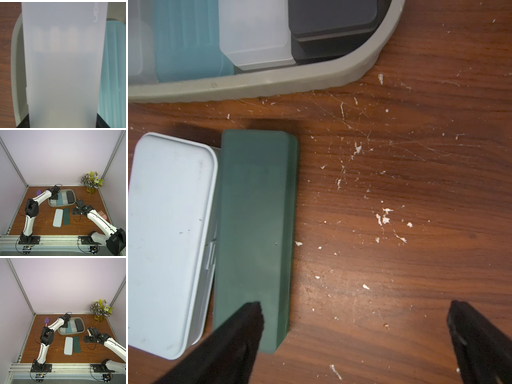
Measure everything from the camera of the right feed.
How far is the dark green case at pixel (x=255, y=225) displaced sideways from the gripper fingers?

Left by 86 millimeters

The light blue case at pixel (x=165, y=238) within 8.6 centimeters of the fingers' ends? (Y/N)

N

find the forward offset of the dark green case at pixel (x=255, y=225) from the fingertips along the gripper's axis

107 millimeters

